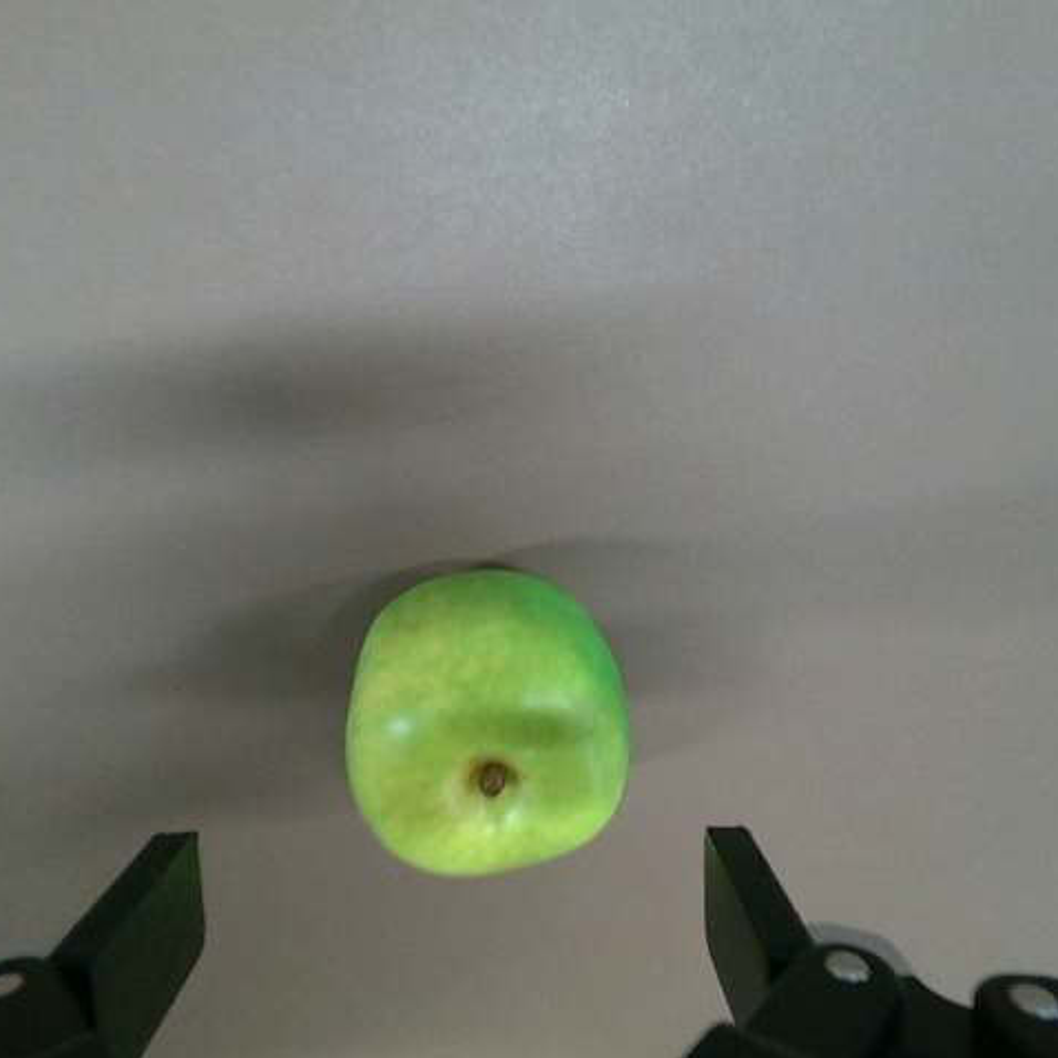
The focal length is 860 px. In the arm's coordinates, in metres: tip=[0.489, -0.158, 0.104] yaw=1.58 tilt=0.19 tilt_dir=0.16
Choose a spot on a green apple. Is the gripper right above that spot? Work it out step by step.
Green apple: at (488, 713)
Going straight down, the gripper lands at: (458, 707)
Gap right in the picture: about 0.008 m
Gap up in the picture: about -0.002 m
Picture right, in the arm's axes = (cos(yaw), sin(yaw)) = (cos(1.58), sin(1.58)) = (-0.009, 1.000)
Picture up, in the arm's axes = (-sin(yaw), cos(yaw)) = (-1.000, -0.009)
Move = gap right * picture right + gap up * picture up = 0.008 * (-0.009, 1.000) + (-0.002) * (-1.000, -0.009) = (0.002, 0.008) m
New position = tip + move = (0.489, -0.158) + (0.002, 0.008) = (0.491, -0.150) m
Length of the move = sqrt(0.002^2 + 0.008^2) = 0.008 m
Lined up (within 0.02 m)? 0.008 < 0.02, so yes
